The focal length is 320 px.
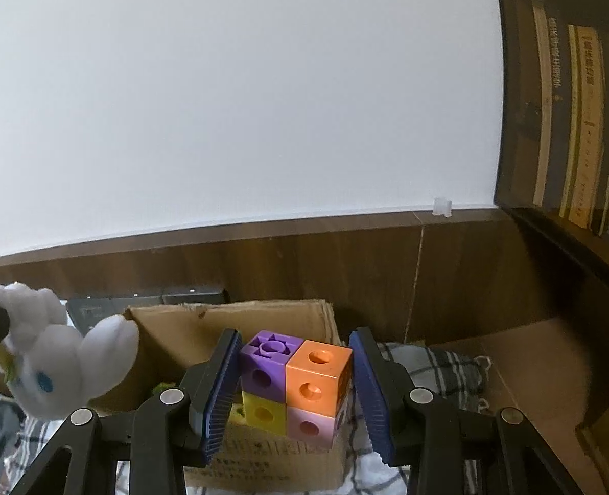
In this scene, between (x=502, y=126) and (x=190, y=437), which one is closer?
(x=190, y=437)

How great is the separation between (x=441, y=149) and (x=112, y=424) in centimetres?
40.8

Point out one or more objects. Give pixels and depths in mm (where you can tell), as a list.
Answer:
- blocks (295,380): 100 mm
- open cardboard box (239,328)

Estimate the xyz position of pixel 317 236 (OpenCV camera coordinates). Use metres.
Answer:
(0.014, -0.012, 0.350)

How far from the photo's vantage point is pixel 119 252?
13.42 inches

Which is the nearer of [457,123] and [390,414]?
[390,414]

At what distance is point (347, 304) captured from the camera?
39.7 cm

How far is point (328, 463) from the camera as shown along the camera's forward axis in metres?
0.212

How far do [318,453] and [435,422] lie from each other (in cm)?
18.5

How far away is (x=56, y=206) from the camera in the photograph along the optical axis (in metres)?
0.346

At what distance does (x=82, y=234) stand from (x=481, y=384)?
0.599 meters

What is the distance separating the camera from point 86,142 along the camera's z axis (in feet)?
1.033

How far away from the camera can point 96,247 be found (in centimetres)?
35.3

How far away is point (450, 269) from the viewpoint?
384 millimetres

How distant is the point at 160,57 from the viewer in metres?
0.282

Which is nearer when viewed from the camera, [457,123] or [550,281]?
[457,123]

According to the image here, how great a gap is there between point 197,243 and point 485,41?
17.45 inches

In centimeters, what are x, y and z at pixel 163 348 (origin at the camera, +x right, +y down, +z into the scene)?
(-16.9, 12.1, 33.9)
